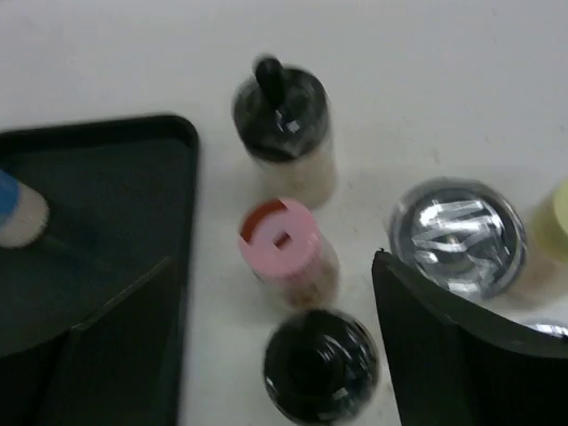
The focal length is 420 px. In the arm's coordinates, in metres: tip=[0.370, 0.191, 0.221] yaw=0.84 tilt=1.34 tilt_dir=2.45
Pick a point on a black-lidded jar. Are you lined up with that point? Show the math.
Black-lidded jar: pixel (282, 122)
Going straight down, the gripper lands at: (332, 348)
Error right in the picture ≈ -0.011 m
Error up in the picture ≈ 0.119 m
Picture right, in the arm's axes = (cos(yaw), sin(yaw)) = (cos(0.84), sin(0.84)) = (0.667, 0.745)
Picture up, in the arm's axes = (-sin(yaw), cos(yaw)) = (-0.745, 0.667)
Move = error right × picture right + error up × picture up = -0.011 × (0.667, 0.745) + 0.119 × (-0.745, 0.667) = (-0.096, 0.071) m
New position = tip + move = (0.370, 0.191) + (-0.096, 0.071) = (0.274, 0.262) m
Length of the move = √((-0.096)² + 0.071²) = 0.119 m
Lined up (within 0.02 m)? 0.119 ≥ 0.02, so no
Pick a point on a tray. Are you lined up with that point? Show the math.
Tray: pixel (116, 179)
Going straight down, the gripper lands at: (332, 348)
Error right in the picture ≈ -0.202 m
Error up in the picture ≈ 0.165 m
Picture right, in the arm's axes = (cos(yaw), sin(yaw)) = (cos(0.84), sin(0.84)) = (0.667, 0.745)
Picture up, in the arm's axes = (-sin(yaw), cos(yaw)) = (-0.745, 0.667)
Move = error right × picture right + error up × picture up = -0.202 × (0.667, 0.745) + 0.165 × (-0.745, 0.667) = (-0.258, -0.040) m
New position = tip + move = (0.370, 0.191) + (-0.258, -0.040) = (0.112, 0.151) m
Length of the move = √((-0.258)² + (-0.040)²) = 0.261 m
Lined up (within 0.02 m)? 0.261 ≥ 0.02, so no
